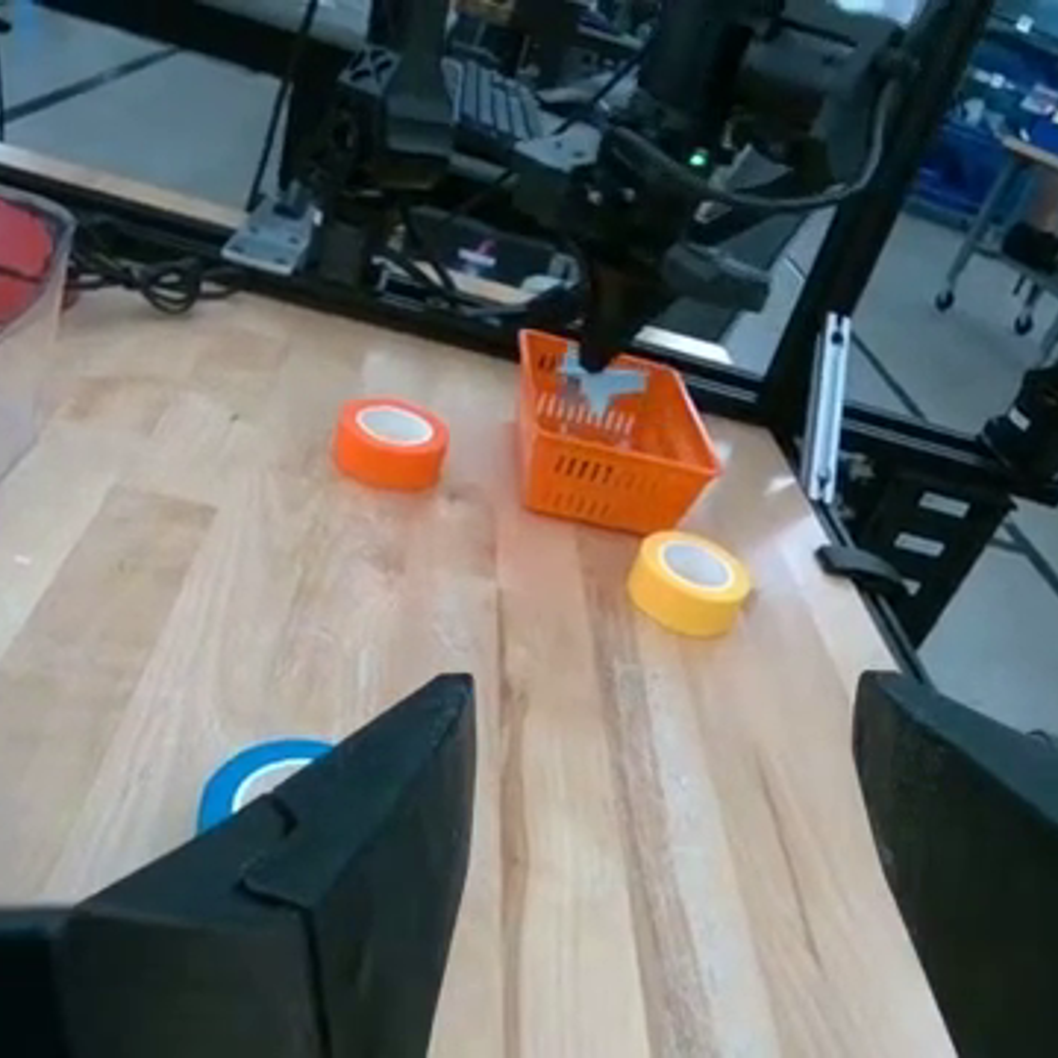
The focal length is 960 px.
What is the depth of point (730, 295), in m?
0.481
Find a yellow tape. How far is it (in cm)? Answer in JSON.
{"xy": [689, 586], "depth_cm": 48.2}
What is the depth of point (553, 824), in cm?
35.5
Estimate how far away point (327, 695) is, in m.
0.374
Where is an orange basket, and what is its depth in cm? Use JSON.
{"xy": [621, 465], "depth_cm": 52.5}
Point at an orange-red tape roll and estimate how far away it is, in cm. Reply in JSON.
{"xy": [395, 439], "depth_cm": 51.4}
